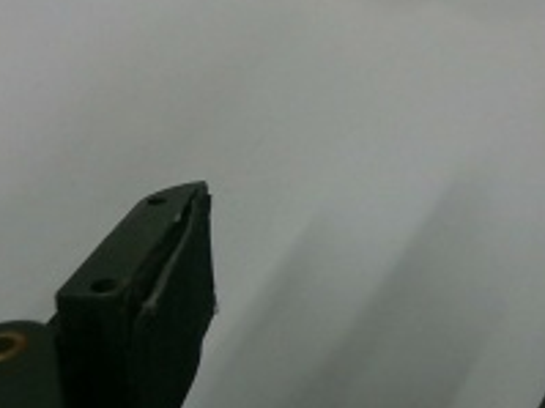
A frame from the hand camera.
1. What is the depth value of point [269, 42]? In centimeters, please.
Approx. 15.0 cm.
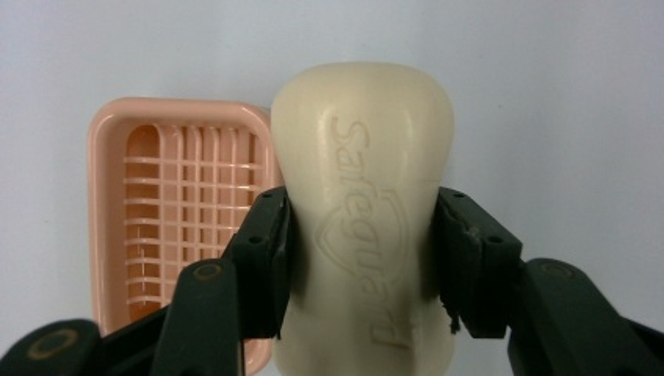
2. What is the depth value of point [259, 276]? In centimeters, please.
Approx. 7.2 cm.
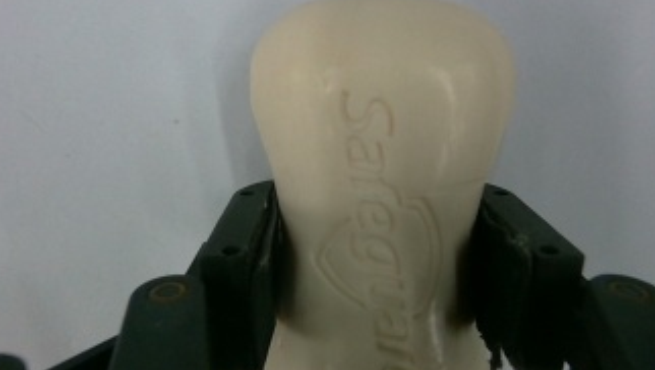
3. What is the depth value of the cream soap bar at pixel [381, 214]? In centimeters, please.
Approx. 7.7 cm.
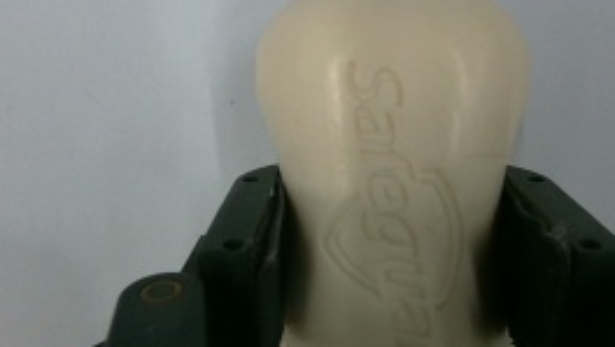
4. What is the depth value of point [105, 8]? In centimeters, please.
Approx. 12.2 cm.
